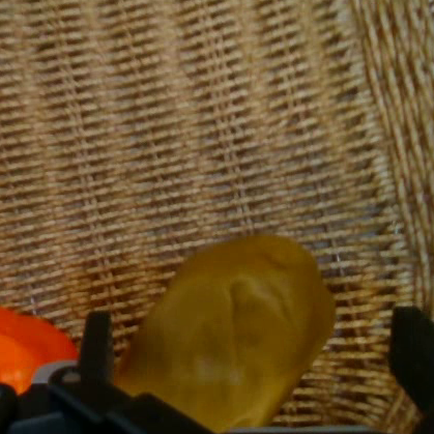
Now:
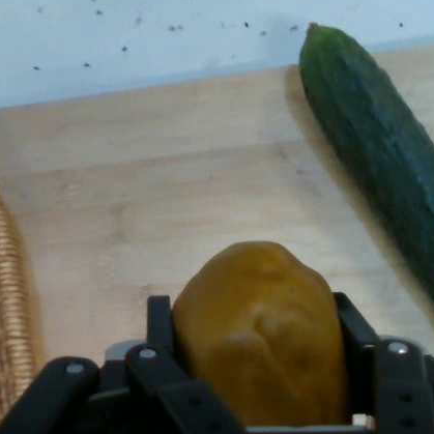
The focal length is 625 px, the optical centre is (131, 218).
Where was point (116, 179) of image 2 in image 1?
out of view
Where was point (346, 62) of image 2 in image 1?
out of view
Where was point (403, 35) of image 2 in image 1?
out of view
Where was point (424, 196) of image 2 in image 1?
out of view
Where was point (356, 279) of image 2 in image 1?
out of view
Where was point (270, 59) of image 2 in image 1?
out of view
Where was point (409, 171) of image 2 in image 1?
out of view
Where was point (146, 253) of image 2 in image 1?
out of view
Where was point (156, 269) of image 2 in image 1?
out of view
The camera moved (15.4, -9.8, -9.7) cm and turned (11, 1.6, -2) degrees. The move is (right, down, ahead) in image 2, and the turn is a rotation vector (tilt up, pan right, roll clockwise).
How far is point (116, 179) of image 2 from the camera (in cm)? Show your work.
Same point in image 1: out of view, so can't triangulate
Depth by eye ≈ 36.0 cm
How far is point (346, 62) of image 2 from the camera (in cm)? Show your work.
Same point in image 1: out of view, so can't triangulate
Depth by eye ≈ 30.6 cm
